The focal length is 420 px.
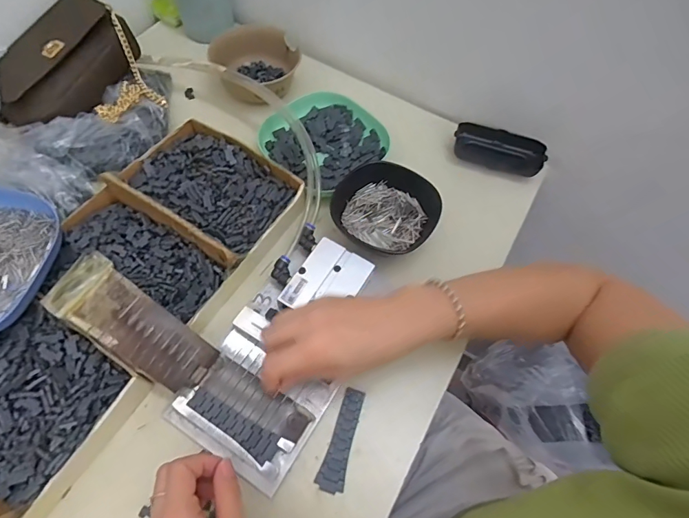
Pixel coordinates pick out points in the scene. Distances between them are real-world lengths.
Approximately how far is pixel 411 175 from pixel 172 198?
10.07 inches

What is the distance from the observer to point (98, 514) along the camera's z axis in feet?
1.089

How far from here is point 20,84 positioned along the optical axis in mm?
434

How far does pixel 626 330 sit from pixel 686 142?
0.148m

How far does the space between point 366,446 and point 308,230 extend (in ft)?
0.697

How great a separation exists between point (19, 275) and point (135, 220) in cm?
10.8

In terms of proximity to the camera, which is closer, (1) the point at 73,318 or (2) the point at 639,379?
(2) the point at 639,379

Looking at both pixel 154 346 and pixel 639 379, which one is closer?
pixel 639 379

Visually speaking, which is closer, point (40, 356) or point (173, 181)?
point (40, 356)

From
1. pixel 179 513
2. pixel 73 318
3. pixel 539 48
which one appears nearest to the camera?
pixel 179 513

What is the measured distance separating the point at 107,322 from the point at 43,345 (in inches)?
2.69

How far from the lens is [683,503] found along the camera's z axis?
22.7 centimetres

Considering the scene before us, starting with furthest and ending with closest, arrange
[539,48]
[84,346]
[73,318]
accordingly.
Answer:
[539,48] → [84,346] → [73,318]

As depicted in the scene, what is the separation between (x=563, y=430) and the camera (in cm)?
73.1

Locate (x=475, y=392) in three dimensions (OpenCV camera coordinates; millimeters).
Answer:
(199, 204, 642)

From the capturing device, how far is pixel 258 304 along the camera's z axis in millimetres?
414

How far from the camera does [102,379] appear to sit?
0.351 meters

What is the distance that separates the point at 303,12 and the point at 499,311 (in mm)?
560

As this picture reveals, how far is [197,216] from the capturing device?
43.2cm

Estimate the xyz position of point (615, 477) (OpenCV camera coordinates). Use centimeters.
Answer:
(16.9, 13.7, 26.7)

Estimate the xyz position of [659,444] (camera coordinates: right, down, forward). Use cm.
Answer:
(18.7, 11.1, 25.4)

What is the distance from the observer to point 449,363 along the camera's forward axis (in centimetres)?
41.4

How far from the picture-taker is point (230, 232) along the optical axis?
42.6cm
